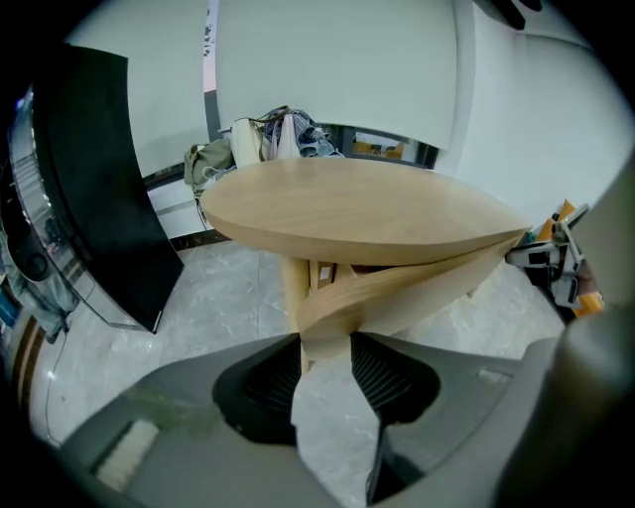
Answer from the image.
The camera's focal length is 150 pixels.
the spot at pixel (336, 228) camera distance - 8.0 cm.
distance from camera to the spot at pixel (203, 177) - 53.5 cm.
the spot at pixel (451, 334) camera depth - 42.1 cm.
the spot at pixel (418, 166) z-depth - 108.5 cm.
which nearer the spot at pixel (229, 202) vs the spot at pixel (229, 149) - The spot at pixel (229, 202).
